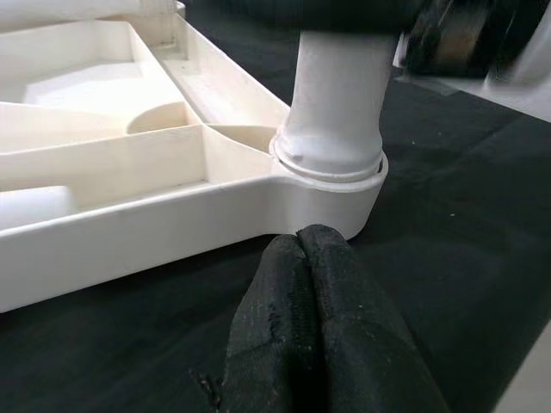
distance the socket at (331,186) to the point at (286,300) (centimeters): 10.1
the point at (219,102) distance from lens (centimeters): 28.8
straight-line distance the point at (23,324) to the point at (201,255) (centimeters): 7.5
distance from camera to the socket at (331,186) (centimeters): 15.8
the point at (176,251)–the point at (201,243) distance (centimeters): 1.2
the point at (201,243) distance from viewpoint (centimeters): 16.3
the point at (176,251) distance from lens (centimeters): 15.8
camera-to-point at (286,300) distance (centimeters): 6.4
